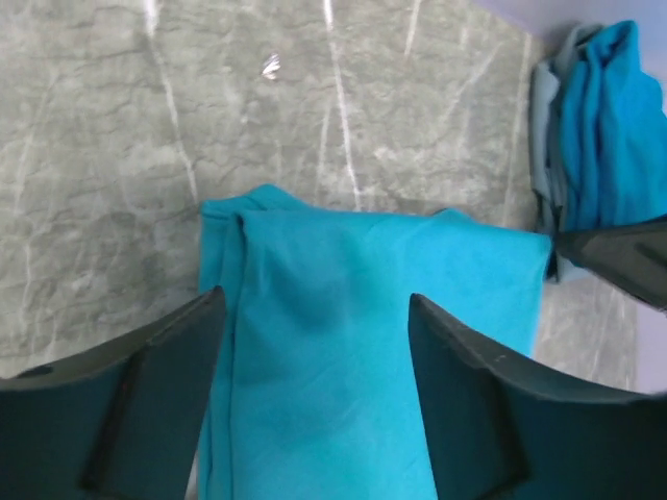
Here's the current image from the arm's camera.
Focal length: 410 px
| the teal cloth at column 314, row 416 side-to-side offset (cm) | 0.2 to the left |
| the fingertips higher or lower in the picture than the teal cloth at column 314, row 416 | higher |
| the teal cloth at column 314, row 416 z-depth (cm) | 18.9 |
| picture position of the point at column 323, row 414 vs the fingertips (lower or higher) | lower |
